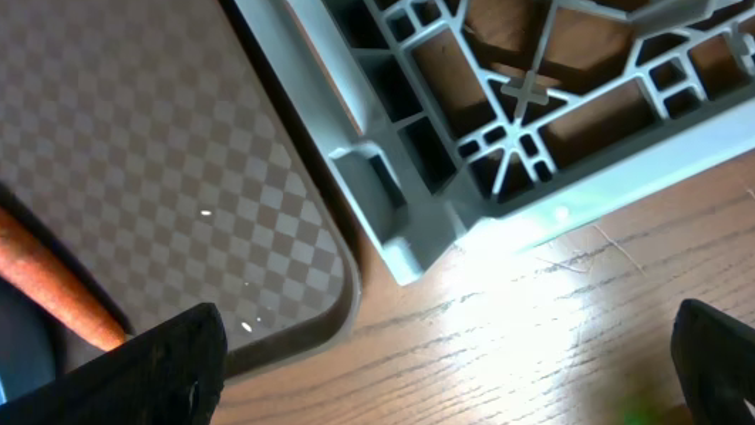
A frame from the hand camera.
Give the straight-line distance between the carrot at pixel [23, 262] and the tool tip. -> approx. 311 millimeters
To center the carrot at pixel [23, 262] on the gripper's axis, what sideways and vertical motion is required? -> 252 millimeters left / 93 millimeters down
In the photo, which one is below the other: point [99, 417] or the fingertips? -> point [99, 417]
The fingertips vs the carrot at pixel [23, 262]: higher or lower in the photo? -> lower
